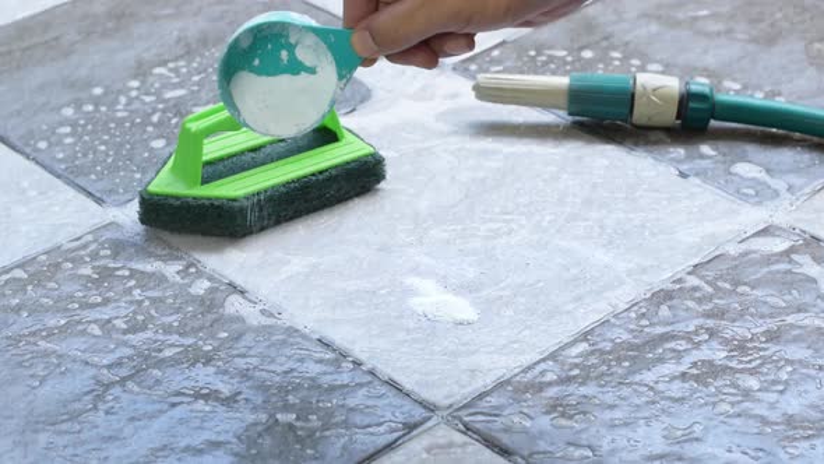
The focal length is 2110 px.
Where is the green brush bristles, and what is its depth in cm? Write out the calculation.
Location: (268, 199)
Edge pixels: (143, 221), (383, 165)
Apparent size = sqrt((383 - 143)**2 + (221 - 165)**2) = 246 px
Real size ~ 14.5 cm
Distance from the camera = focal length * real size / apparent size = 2110 * 14.5 / 246 = 124.4 cm
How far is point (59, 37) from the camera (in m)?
1.45
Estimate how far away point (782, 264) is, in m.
1.22
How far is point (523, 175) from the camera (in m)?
1.30
